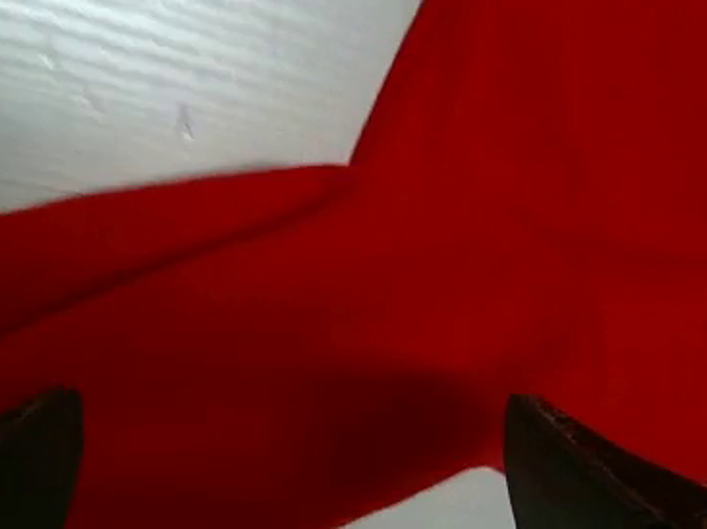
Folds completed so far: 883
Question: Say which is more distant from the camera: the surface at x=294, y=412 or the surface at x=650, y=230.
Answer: The surface at x=650, y=230

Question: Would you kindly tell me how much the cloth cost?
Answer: I can't tell from a photo.

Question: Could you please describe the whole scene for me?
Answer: A piece of red fabric with a few soft folds lies across a pale, whitish surface with faint streaks. Two dark gripper fingers show at the lower left and lower right edges of the view.

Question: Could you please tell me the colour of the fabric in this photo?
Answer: The fabric is red.

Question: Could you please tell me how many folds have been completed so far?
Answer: 883 folds.

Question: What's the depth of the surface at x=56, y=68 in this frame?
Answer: About 16.2 centimeters

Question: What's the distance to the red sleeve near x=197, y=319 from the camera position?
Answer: About 18.4 centimeters

